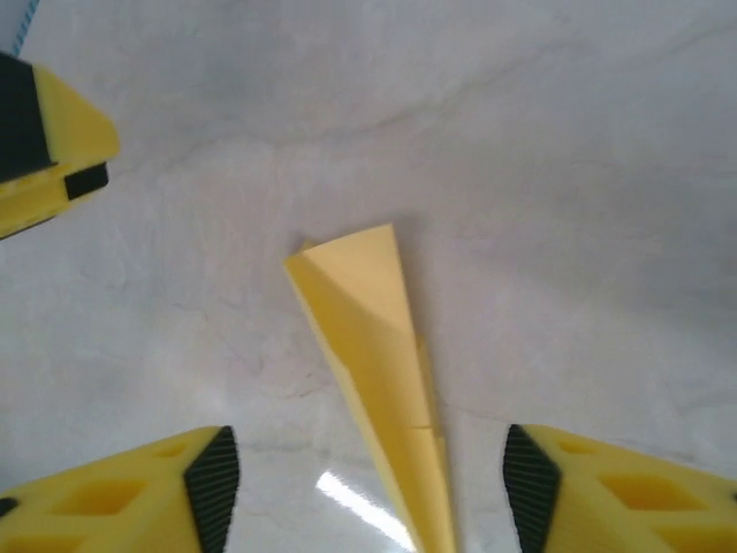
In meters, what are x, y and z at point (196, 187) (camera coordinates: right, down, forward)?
(-0.115, -0.063, 0.312)

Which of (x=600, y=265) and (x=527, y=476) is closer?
(x=527, y=476)

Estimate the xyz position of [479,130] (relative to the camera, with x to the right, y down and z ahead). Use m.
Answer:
(0.058, -0.074, 0.226)

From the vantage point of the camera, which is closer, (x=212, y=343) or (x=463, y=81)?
(x=463, y=81)

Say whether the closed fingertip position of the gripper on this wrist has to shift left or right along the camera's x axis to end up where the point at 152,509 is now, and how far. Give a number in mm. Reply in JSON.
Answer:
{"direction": "left", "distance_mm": 30}

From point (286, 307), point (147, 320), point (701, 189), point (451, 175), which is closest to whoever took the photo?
point (701, 189)

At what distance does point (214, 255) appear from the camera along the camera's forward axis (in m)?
0.294

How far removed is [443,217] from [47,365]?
334mm

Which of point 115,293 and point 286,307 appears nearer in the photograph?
point 286,307

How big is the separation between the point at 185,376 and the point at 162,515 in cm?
24.3

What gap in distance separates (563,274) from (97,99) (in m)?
0.396

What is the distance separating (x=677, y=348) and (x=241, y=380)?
21.9cm

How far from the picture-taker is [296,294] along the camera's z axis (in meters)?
0.260

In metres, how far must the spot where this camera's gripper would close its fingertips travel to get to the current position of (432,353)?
0.131

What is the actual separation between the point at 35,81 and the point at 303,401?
0.601ft

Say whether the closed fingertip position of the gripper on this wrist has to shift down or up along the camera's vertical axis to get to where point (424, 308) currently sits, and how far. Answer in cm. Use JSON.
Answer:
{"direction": "up", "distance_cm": 2.0}

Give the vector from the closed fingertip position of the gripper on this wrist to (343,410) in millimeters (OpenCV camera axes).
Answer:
(-12, 34, 143)

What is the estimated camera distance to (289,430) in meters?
0.248

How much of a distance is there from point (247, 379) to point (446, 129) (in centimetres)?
18.0

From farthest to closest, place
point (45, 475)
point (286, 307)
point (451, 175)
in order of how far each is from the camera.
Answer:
1. point (45, 475)
2. point (286, 307)
3. point (451, 175)

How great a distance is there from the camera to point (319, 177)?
0.266 m

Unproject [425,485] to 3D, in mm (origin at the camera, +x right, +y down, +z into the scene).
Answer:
(29, 95, 207)

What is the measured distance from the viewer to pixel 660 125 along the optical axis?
0.190 meters

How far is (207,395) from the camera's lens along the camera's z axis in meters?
0.278

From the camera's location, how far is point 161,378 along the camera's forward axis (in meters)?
0.298

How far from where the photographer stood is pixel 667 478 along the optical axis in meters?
0.066

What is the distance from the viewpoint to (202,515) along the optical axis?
7.6cm
